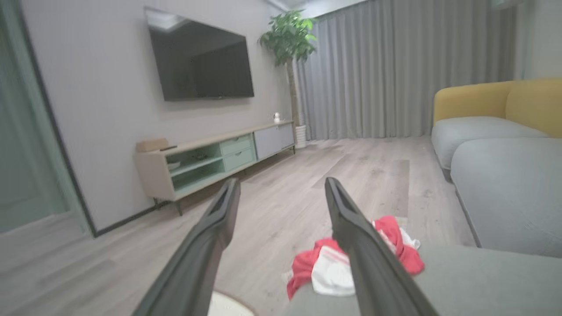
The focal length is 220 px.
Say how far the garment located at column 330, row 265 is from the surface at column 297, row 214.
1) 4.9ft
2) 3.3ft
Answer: 2
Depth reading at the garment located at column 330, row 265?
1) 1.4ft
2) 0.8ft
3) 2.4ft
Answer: 1
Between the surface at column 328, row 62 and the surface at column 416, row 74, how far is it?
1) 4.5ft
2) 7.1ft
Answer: 1
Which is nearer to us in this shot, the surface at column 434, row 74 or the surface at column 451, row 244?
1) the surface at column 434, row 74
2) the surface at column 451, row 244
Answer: 2
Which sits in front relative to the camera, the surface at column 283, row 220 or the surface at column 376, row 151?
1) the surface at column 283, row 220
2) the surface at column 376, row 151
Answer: 1
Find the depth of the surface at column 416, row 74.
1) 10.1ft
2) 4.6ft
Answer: 1
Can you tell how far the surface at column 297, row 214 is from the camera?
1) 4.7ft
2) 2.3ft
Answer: 1
